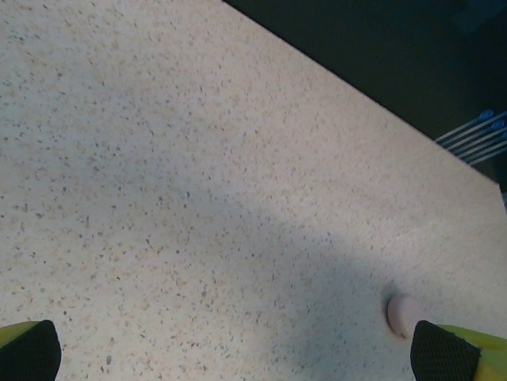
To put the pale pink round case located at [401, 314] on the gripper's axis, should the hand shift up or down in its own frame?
down

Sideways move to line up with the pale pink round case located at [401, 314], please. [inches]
right by 7.0 inches

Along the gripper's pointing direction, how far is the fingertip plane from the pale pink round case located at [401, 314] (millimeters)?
235 millimeters

